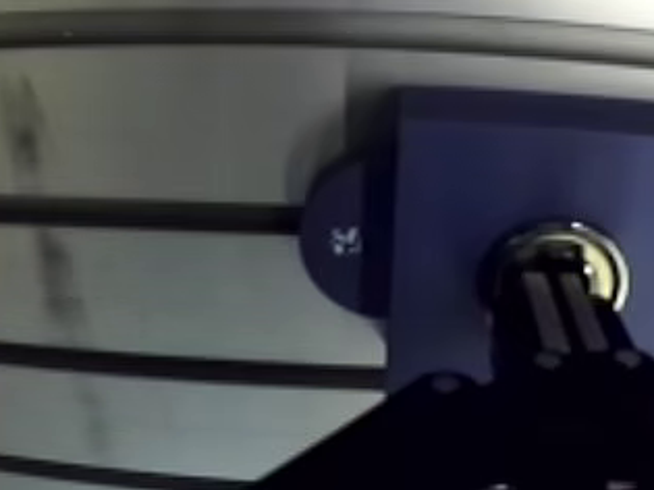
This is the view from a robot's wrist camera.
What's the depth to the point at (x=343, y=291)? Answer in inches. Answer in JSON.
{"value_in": 7.8}
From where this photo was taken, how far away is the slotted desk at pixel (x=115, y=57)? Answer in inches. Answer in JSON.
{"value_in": 7.3}
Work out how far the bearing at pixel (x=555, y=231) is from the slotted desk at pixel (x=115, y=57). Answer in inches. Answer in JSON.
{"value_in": 4.4}
